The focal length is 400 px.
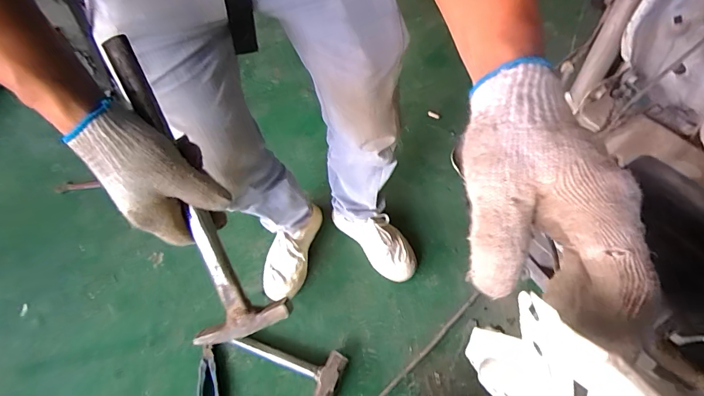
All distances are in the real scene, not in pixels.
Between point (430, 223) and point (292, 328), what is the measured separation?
45.2 centimetres

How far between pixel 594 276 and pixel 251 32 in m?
0.483

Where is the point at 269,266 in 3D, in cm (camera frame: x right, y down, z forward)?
(-20.4, 17.1, 98.6)

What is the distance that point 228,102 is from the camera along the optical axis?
59.0 cm

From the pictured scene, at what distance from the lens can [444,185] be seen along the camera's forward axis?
1.128m

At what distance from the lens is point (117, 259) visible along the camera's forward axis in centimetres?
110.9

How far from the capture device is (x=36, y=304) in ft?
3.508

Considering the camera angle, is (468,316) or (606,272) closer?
(606,272)

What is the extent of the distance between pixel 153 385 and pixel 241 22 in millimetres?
821

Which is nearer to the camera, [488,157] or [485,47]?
[488,157]

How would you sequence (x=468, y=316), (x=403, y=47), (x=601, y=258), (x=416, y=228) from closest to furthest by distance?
(x=601, y=258) → (x=403, y=47) → (x=468, y=316) → (x=416, y=228)

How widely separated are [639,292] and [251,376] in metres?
0.882

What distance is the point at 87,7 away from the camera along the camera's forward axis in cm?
48.6

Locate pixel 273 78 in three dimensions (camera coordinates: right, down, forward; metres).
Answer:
(-0.271, -0.412, 1.375)

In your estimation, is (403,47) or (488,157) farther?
(403,47)

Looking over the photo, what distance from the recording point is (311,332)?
935 mm

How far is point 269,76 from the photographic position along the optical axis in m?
1.368

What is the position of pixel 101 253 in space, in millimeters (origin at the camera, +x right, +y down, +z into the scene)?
(-706, 156, 1119)

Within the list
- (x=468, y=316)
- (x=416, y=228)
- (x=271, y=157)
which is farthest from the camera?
(x=416, y=228)

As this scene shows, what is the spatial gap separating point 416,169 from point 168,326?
771 mm

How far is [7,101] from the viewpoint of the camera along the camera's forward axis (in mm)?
1485

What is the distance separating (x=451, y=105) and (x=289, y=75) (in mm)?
569

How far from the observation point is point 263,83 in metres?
1.355
